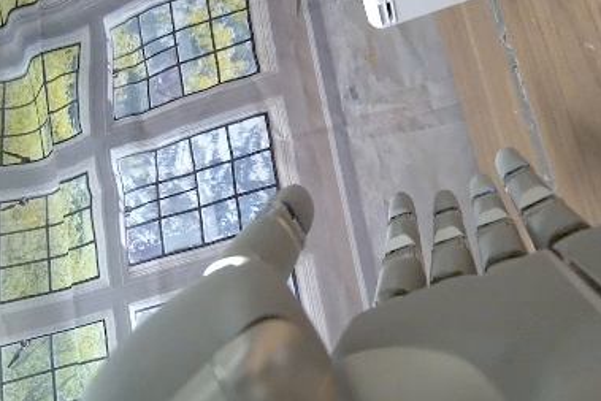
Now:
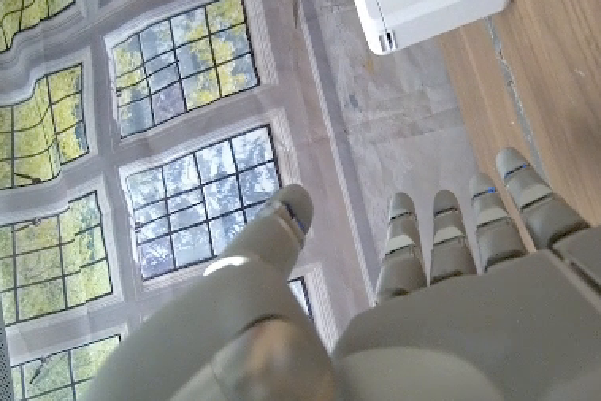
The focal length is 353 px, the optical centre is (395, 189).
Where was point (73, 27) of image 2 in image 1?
[72, 6]
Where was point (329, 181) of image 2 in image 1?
[324, 172]
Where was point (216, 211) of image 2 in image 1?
[209, 198]
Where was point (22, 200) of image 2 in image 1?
[10, 179]
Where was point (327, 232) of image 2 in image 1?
[321, 224]
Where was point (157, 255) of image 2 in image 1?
[145, 241]
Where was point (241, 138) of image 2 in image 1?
[238, 125]
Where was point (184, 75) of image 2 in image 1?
[183, 59]
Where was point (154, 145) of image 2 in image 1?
[149, 128]
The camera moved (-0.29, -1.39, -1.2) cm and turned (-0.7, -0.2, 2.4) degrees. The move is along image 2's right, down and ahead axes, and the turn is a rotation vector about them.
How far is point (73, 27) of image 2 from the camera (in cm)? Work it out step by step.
Match in image 1: (72, 6)
Lens distortion: small, but non-square pixels can throw off triangulation
Depth ≈ 66.3 cm
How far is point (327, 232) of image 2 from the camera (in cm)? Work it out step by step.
Match in image 1: (321, 224)
Lens distortion: small
With the camera's turn undone = (321, 224) rotated by (0.7, 0.2, -2.4) degrees = (324, 223)
Disparity in y = 223 − 232 = -9 px, too small to triangulate
Depth ≈ 53.6 cm
